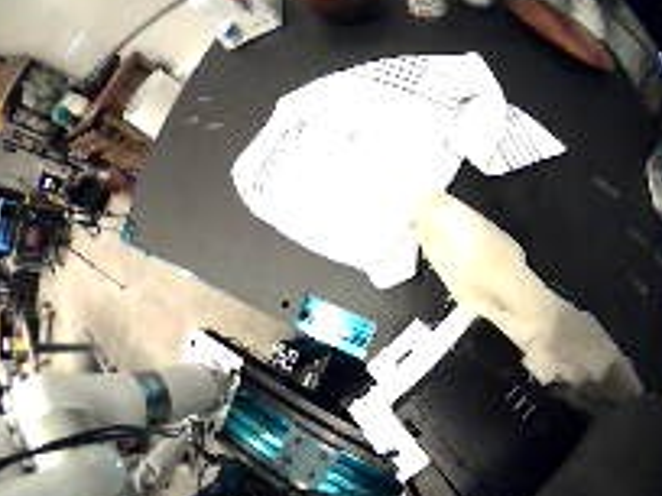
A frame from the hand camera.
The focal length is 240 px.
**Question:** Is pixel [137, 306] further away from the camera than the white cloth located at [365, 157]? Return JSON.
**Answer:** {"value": true}

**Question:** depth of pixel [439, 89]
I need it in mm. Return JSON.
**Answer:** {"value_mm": 250}

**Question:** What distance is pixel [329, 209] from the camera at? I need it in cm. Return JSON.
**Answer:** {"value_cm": 30.8}

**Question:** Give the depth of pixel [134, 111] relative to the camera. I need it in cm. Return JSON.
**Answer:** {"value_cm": 80.1}

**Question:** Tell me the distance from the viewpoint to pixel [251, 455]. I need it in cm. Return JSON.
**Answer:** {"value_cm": 33.5}

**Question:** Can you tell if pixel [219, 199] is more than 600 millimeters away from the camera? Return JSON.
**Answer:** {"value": false}

